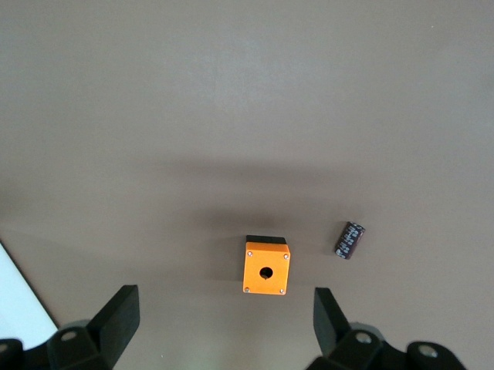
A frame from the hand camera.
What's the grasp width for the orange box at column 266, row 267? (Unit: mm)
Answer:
72 mm.
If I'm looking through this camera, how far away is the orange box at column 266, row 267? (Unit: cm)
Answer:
50.2 cm.
